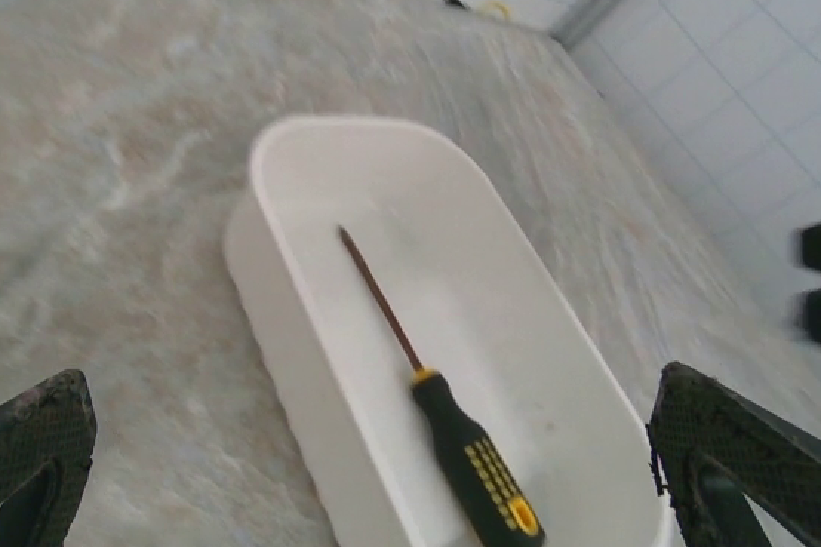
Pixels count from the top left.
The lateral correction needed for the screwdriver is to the right.
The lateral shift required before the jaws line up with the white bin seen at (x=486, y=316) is seven centimetres to the right.
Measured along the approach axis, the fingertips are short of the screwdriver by nine centimetres.
